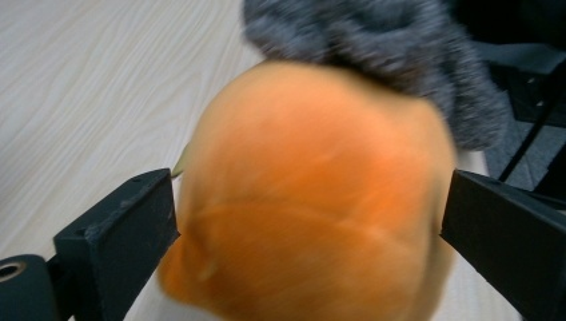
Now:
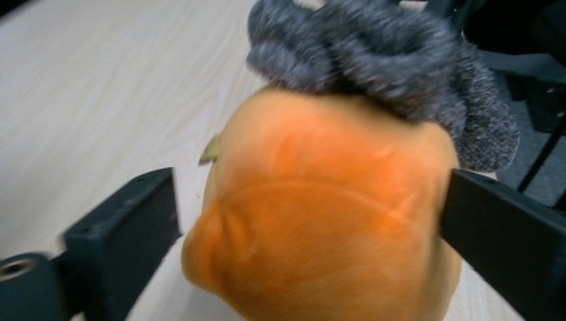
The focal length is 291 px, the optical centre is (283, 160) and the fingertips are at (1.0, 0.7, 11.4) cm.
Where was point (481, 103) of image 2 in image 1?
[469, 83]
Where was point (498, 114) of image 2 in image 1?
[486, 93]
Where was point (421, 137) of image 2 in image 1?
[415, 114]
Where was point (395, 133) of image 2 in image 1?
[390, 107]
